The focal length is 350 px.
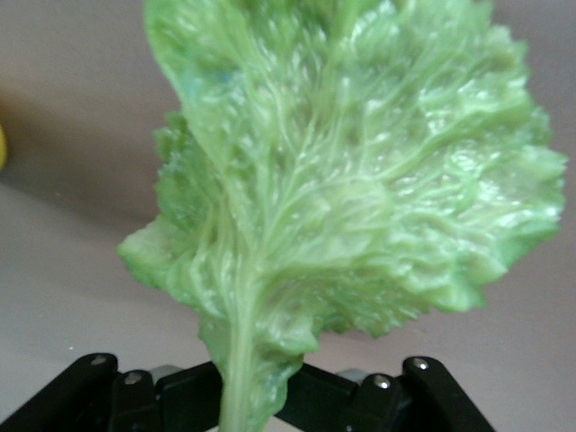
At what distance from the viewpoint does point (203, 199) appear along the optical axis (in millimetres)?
98

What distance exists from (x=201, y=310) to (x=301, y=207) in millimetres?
43

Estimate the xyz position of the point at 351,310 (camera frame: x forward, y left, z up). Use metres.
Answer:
(0.101, -0.018, -0.027)

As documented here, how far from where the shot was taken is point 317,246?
3.53 inches

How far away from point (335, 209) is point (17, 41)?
11.9 cm

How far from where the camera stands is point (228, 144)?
8.2 centimetres

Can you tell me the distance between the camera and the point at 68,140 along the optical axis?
0.432 ft

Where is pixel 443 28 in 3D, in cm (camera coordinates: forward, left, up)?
(7.1, -3.1, 3.9)

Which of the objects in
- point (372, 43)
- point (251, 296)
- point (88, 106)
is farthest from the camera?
point (88, 106)

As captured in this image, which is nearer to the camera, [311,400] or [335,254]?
[335,254]

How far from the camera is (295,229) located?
0.09 meters

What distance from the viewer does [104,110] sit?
4.79 inches

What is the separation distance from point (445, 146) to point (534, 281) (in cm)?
7.8

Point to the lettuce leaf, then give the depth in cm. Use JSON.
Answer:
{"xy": [352, 189], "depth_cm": 8.5}

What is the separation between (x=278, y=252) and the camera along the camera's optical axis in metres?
0.09

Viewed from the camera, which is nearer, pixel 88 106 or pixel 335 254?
pixel 335 254

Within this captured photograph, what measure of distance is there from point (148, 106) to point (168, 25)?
0.163 ft

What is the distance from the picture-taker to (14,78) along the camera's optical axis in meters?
0.12
